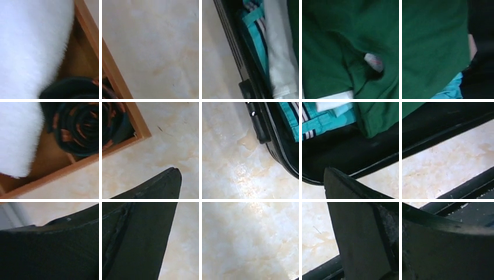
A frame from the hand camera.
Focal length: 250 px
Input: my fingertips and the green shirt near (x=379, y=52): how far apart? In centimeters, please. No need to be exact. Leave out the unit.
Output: 22
